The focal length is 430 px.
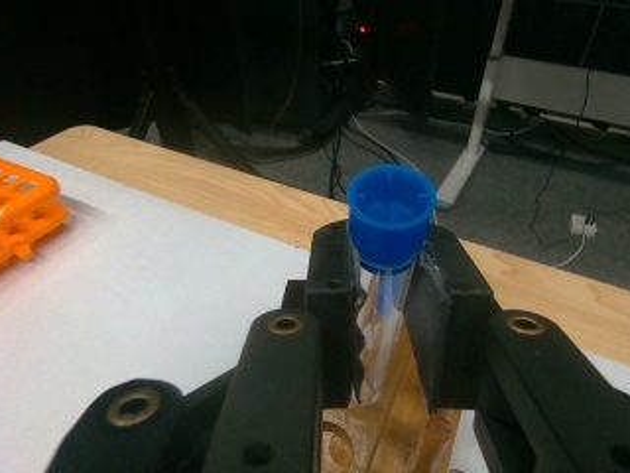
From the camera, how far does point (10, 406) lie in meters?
0.27

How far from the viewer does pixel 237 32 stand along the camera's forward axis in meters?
1.35

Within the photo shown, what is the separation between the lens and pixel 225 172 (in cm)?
49.2

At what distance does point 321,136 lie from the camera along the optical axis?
1.74 metres

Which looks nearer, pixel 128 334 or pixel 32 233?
pixel 128 334

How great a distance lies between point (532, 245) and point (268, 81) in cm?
101.7

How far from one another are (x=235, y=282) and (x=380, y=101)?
1.89m

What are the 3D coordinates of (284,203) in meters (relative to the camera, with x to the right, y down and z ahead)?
(-0.031, -0.034, 0.446)

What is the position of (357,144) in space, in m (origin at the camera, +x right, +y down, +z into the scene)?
(0.177, -0.376, 1.751)

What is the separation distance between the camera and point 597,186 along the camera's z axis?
1501mm

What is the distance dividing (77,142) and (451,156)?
55.64 inches

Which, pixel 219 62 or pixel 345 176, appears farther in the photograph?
pixel 345 176

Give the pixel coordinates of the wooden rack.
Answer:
(394, 440)

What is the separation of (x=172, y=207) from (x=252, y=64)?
1170 mm

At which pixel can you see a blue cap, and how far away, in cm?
(390, 219), 7.7 cm

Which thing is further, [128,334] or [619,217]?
[619,217]

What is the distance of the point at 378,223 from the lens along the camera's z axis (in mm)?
71

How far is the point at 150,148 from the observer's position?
1.752ft

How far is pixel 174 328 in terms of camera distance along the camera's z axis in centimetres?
30.6
